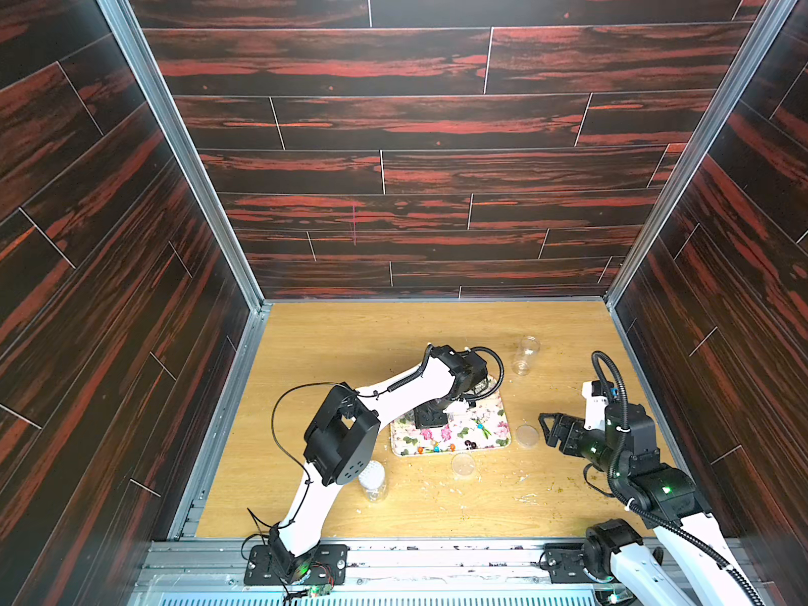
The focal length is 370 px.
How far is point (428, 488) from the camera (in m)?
0.848
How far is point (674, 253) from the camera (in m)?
0.957
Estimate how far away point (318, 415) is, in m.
0.553
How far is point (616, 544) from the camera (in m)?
0.641
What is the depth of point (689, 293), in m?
0.893
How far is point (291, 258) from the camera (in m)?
1.111
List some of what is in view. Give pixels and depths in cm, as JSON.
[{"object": "clear plastic candy jar", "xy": [527, 347], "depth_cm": 99.8}]
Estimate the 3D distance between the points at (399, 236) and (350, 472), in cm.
69.8
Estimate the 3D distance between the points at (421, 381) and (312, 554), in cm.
38.6
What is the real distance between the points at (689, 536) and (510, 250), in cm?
80.0
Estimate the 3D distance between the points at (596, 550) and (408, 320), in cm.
75.2
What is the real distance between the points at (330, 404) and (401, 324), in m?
0.636
